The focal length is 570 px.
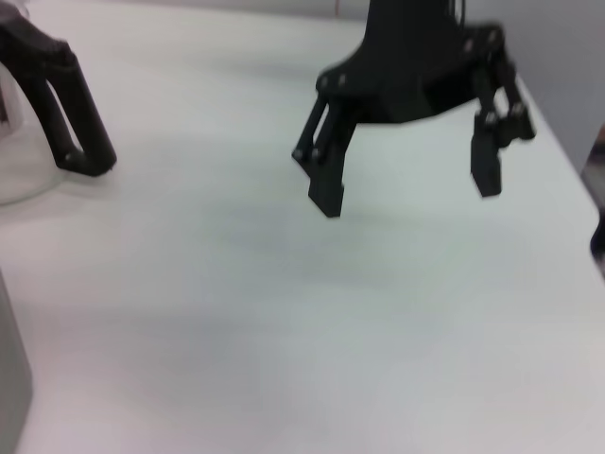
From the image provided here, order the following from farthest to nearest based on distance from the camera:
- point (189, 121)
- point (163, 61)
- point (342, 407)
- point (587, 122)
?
1. point (587, 122)
2. point (163, 61)
3. point (189, 121)
4. point (342, 407)

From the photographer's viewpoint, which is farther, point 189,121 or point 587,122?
point 587,122

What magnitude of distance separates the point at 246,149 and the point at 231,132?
0.029 meters

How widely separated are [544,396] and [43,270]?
289mm

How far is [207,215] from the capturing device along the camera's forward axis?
1.301ft

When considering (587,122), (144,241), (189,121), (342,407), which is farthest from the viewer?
(587,122)

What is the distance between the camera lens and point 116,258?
1.175 feet

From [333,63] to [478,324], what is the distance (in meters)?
0.362

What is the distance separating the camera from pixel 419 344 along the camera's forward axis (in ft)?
1.047

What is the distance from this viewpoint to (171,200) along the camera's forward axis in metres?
0.408

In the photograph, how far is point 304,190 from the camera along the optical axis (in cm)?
42.5

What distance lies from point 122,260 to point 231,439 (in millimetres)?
140

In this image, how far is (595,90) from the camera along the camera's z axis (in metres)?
0.806

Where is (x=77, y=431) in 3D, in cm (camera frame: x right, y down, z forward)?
(-10.1, 9.3, 26.9)

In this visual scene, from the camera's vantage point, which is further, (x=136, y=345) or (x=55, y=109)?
(x=55, y=109)

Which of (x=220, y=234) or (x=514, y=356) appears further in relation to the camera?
(x=220, y=234)

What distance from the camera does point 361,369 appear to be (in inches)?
11.98

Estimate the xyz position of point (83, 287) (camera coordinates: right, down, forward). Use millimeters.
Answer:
(-124, 33, 338)

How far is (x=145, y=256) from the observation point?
1.184ft

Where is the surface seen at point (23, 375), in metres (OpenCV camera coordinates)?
(-0.122, 0.065, 0.261)

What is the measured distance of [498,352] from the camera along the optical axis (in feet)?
1.047

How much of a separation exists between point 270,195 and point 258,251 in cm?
6.2

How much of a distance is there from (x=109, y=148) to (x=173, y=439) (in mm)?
206
